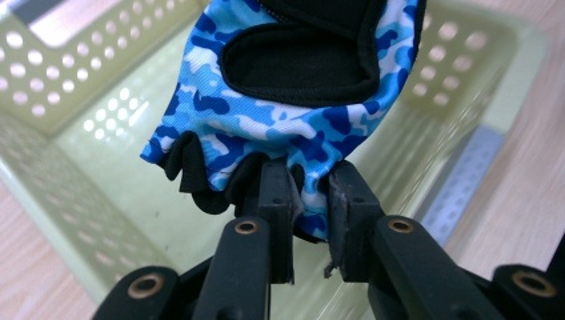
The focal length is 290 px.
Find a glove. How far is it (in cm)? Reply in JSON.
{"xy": [297, 64], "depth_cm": 9.3}
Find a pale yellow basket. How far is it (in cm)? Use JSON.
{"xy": [52, 166], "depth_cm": 18.9}
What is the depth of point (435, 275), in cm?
5.2
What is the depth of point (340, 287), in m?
0.170
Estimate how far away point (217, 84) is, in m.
0.086
